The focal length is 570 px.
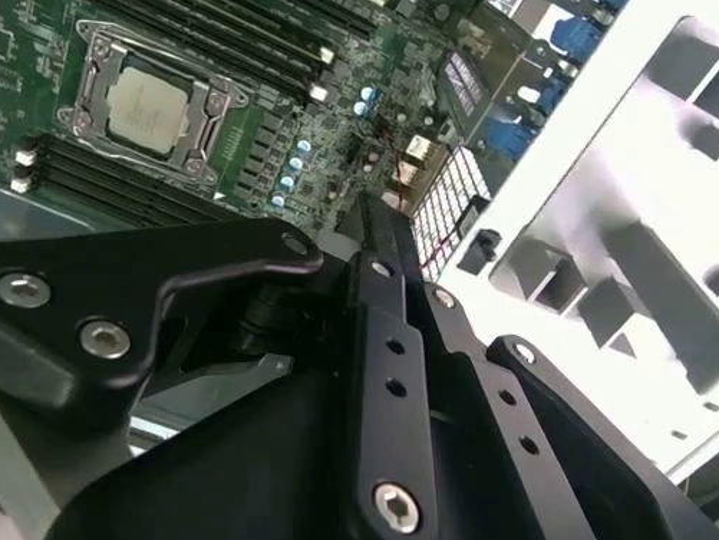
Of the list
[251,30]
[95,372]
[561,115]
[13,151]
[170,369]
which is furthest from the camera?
[13,151]

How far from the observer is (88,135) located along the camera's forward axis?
1.110 feet

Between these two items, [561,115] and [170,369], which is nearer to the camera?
[170,369]

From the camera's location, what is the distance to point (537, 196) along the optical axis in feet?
0.655

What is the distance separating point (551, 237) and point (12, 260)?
0.370 meters

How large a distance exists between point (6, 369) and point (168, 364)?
3.1 centimetres

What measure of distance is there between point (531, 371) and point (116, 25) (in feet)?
0.980

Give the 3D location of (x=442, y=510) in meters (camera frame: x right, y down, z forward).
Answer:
(0.011, 0.032, 0.077)

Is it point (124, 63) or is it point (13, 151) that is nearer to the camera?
point (124, 63)

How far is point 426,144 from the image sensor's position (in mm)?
330

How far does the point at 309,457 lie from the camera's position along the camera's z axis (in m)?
0.076

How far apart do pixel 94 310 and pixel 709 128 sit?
384mm

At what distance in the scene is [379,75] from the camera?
32.4cm

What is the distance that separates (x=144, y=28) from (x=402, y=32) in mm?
143

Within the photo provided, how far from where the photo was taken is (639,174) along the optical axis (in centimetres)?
37.2

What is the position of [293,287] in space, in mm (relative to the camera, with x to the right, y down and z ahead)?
(-13, 4, 113)

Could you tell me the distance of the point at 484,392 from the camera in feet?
0.310

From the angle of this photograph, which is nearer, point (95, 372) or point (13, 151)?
point (95, 372)

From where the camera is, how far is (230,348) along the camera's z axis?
10.9 centimetres

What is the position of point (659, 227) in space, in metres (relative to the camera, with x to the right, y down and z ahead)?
(0.204, -0.029, 0.392)

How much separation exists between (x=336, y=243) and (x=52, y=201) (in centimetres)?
30.1

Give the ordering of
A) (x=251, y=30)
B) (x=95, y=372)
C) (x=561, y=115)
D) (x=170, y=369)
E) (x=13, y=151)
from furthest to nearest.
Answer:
(x=13, y=151) > (x=251, y=30) > (x=561, y=115) > (x=170, y=369) > (x=95, y=372)

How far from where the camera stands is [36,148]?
0.333m
